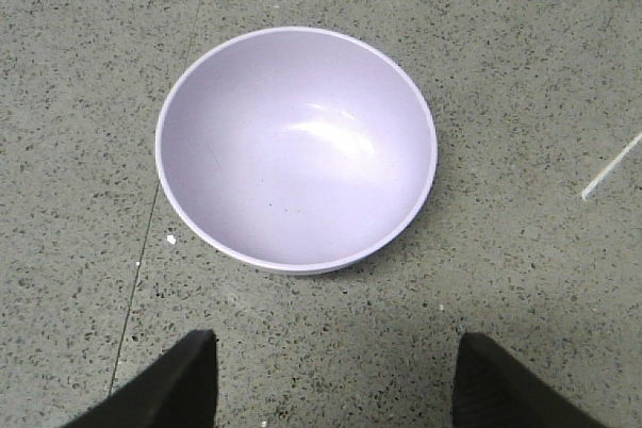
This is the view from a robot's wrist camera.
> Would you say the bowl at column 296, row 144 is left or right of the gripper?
The bowl at column 296, row 144? left.
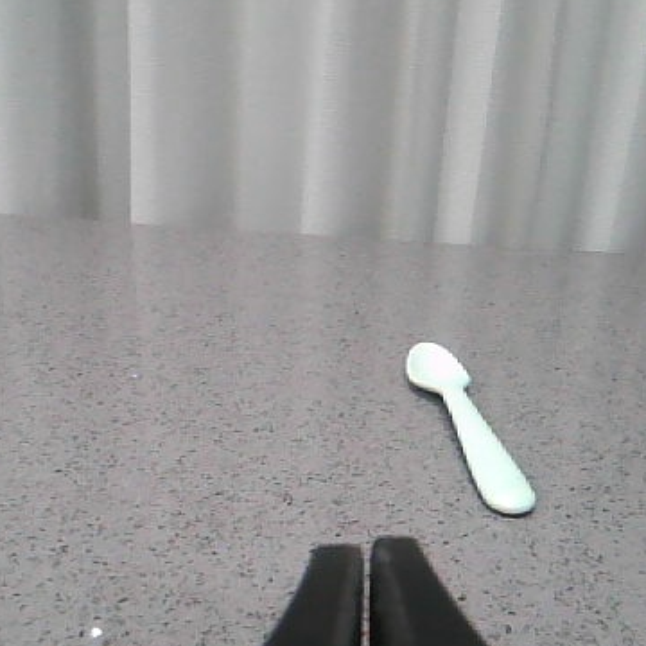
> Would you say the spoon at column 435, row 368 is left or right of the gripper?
The spoon at column 435, row 368? right.
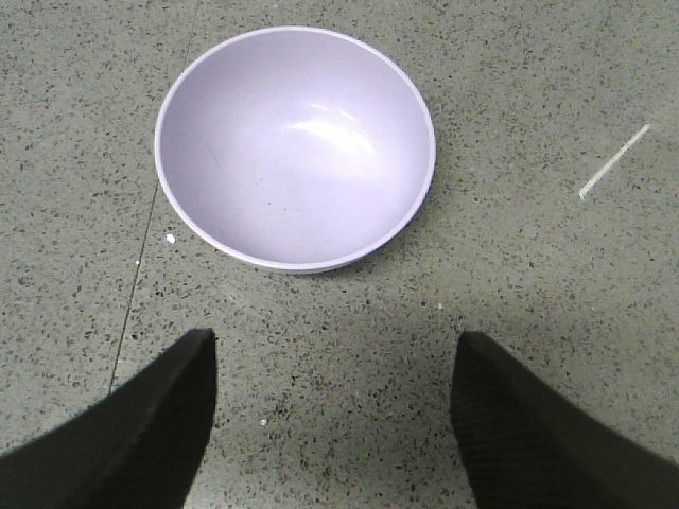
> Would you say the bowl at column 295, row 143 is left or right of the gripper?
The bowl at column 295, row 143? left.
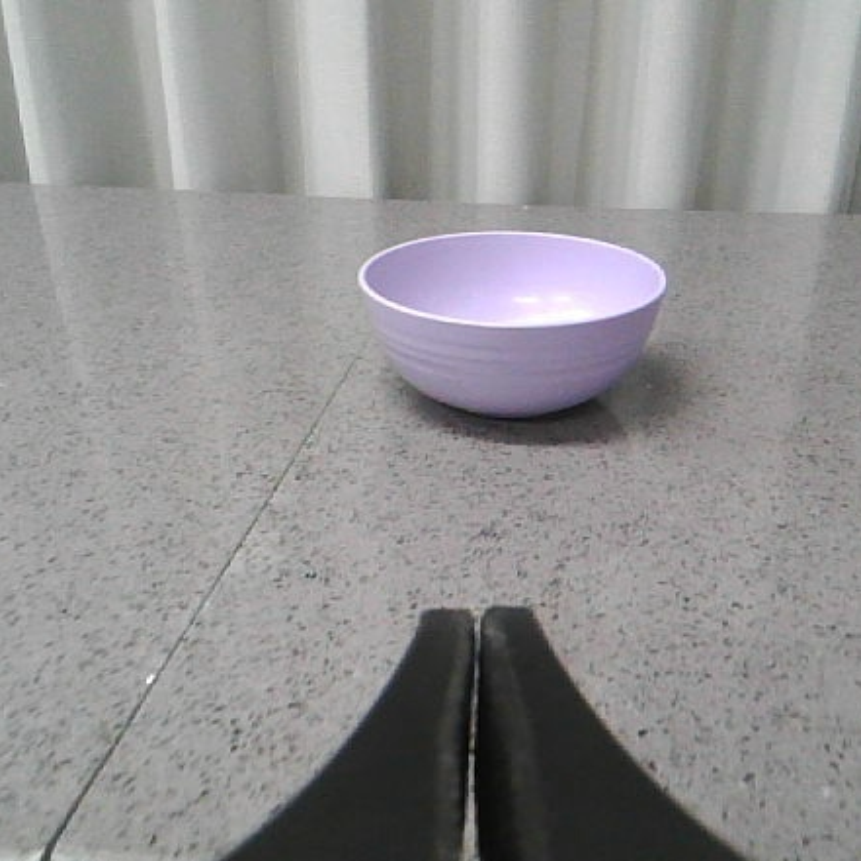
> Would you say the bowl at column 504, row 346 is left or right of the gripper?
The bowl at column 504, row 346? right.
